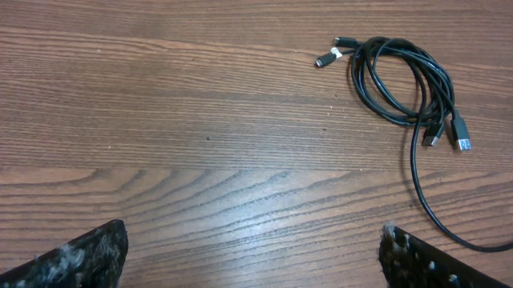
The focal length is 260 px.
### In 3D, how far are the fingertips from the plug @ column 435, row 130 in mm?
around 299 mm

